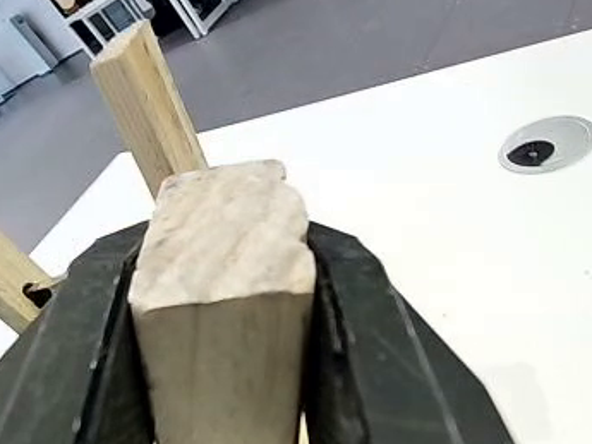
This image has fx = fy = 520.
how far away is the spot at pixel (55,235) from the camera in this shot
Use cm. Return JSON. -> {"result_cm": 76.5}
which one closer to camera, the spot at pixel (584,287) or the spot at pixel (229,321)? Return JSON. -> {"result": "spot at pixel (229,321)"}
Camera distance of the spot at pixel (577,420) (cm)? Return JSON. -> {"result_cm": 25.3}
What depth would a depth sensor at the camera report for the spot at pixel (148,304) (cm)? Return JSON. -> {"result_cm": 6.6}
